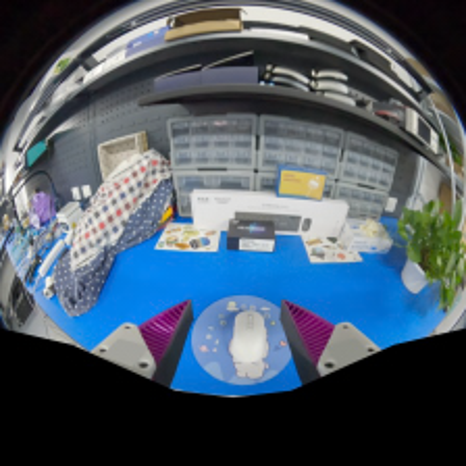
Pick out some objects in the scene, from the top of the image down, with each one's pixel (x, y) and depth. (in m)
- clear plastic drawer cabinet: [227, 140]; 0.513 m
- clear plastic drawer cabinet: [283, 140]; 0.491 m
- clear plastic drawer cabinet: [367, 161]; 0.474 m
- checkered cloth: [136, 177]; 0.529 m
- yellow and blue box: [292, 182]; 0.504 m
- clear plastic drawer cabinet: [186, 182]; 0.605 m
- clear plastic drawer cabinet: [365, 202]; 0.574 m
- cardboard box: [211, 209]; 0.585 m
- small black box: [252, 236]; 0.533 m
- sticker sheet: [177, 238]; 0.601 m
- cardboard box: [350, 238]; 0.524 m
- sticker sheet: [321, 250]; 0.551 m
- round blue mouse pad: [211, 346]; 0.314 m
- white computer mouse: [248, 348]; 0.285 m

